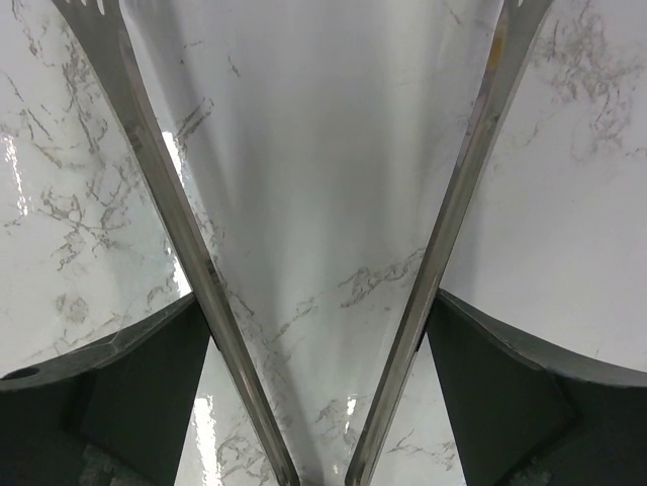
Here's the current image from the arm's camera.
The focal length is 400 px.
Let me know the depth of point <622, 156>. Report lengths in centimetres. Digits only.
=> 13.7
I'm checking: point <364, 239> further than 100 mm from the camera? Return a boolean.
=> true
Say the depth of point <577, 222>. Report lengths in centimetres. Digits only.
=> 14.4
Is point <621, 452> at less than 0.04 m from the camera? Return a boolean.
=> false
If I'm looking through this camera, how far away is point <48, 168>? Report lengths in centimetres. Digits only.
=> 13.7
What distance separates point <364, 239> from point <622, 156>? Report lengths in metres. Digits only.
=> 0.094
